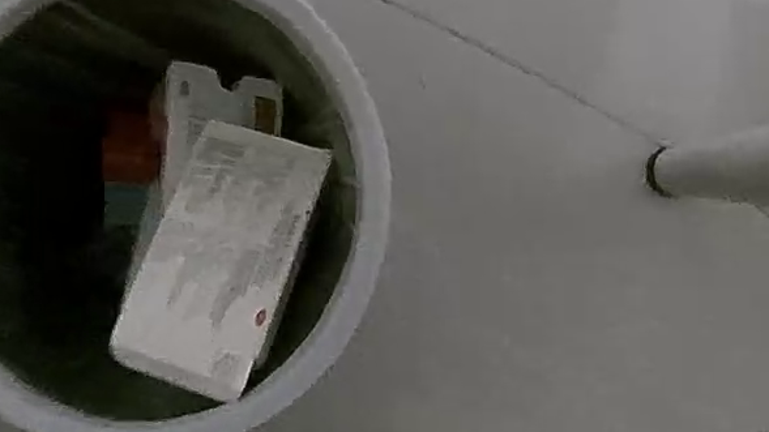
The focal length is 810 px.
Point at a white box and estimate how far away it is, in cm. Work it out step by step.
Position in the image: (230, 236)
Edge pixels: (175, 384), (262, 133)
Apparent span = √((262 - 175)² + (384 - 133)²) = 266 px
True span ≈ 15.2 cm
Depth = focal length × true span / apparent span = 810 × 15.2 / 266 = 46.3 cm
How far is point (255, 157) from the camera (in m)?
0.464
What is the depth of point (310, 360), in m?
0.434
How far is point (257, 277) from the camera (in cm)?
44.2
